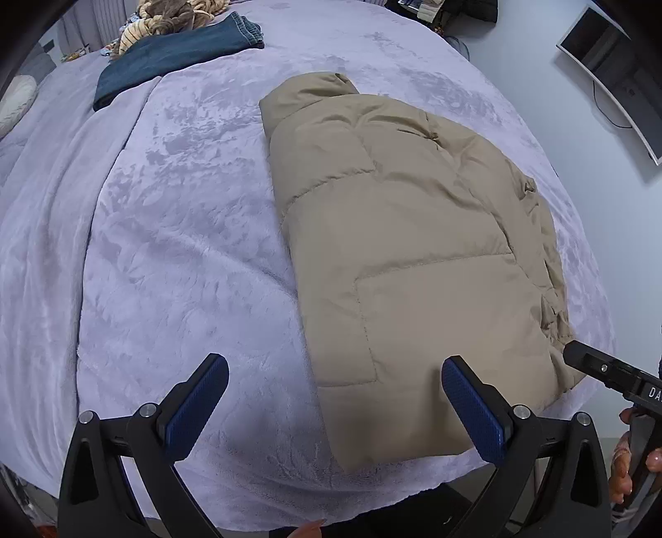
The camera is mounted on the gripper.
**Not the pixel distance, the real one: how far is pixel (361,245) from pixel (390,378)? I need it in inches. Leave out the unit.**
3.1

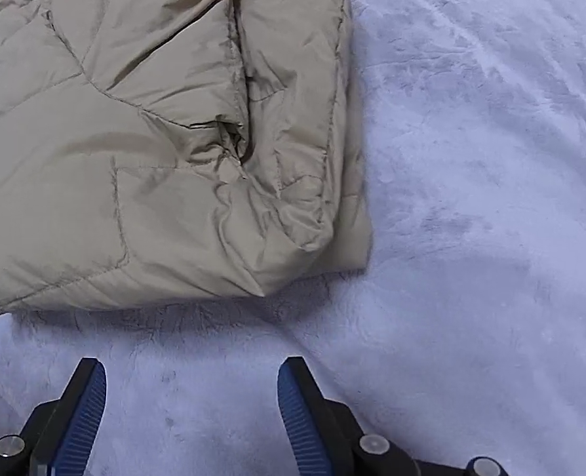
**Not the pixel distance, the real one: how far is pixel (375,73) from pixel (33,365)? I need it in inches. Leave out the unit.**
13.7

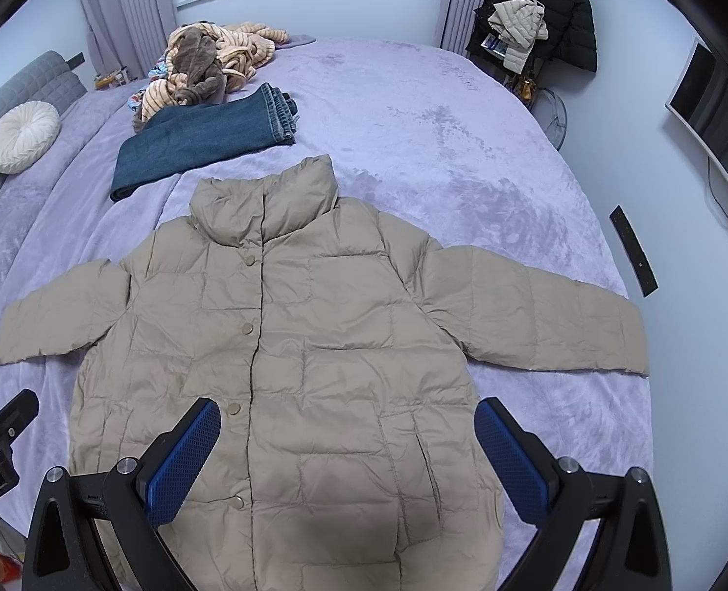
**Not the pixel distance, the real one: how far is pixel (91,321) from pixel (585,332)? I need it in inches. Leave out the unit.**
29.2

